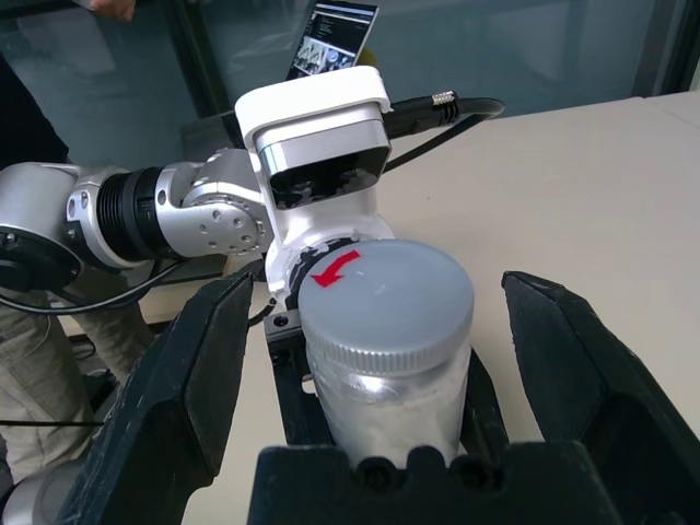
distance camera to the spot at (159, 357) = 0.084 meters
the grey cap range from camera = 0.118 meters
